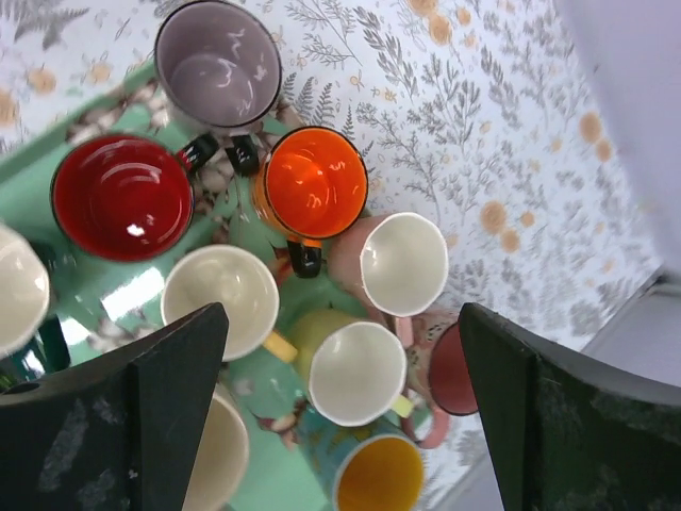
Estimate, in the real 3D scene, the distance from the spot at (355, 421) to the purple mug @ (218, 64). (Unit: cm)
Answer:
approx. 32.1 centimeters
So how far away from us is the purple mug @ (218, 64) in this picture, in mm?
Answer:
approx. 361 millimeters
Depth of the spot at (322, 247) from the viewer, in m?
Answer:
approx. 0.393 meters
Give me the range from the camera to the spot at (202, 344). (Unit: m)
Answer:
approx. 0.125 meters
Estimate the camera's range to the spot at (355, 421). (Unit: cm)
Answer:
approx. 32.4 centimeters
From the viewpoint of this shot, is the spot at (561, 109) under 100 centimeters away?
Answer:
yes
